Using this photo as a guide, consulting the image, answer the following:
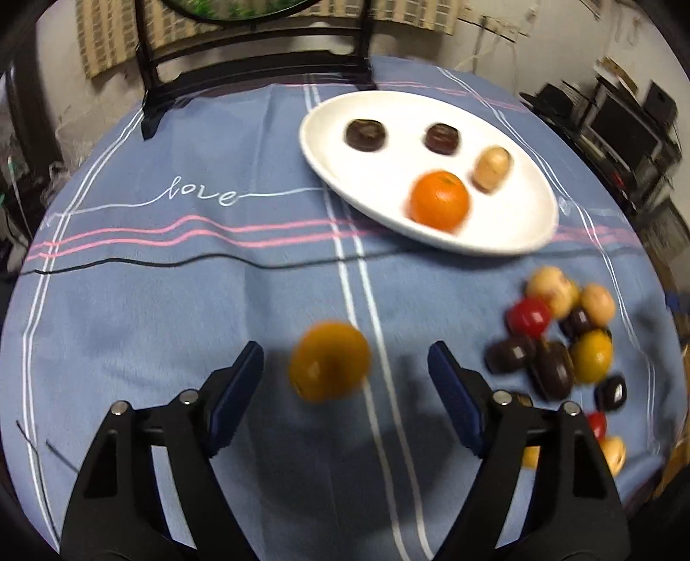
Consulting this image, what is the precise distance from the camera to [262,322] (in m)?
0.145

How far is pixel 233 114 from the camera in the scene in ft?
0.902

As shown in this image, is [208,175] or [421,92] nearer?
[208,175]

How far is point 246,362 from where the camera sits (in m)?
0.095

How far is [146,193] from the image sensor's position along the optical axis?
190 millimetres

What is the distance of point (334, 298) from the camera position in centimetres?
16.2

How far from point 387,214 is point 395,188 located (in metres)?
0.072

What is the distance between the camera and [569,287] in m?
0.140

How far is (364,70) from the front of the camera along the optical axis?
1.059 feet

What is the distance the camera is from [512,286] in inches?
6.94

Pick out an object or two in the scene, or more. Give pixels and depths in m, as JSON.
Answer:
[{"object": "blurred yellow-orange fruit", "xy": [330, 361], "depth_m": 0.115}, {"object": "white oval plate", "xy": [496, 233], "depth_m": 0.195}, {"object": "tan fruit", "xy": [492, 167], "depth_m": 0.196}]

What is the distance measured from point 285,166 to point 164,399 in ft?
0.680

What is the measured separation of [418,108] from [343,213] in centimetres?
20.7

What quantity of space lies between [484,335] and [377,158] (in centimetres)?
17.9

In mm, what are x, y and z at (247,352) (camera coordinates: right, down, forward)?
(-40, 32, 100)

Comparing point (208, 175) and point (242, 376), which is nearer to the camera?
point (242, 376)

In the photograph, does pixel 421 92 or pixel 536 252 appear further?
pixel 421 92

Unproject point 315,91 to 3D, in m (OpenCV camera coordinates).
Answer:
(-0.044, -0.280, 0.337)
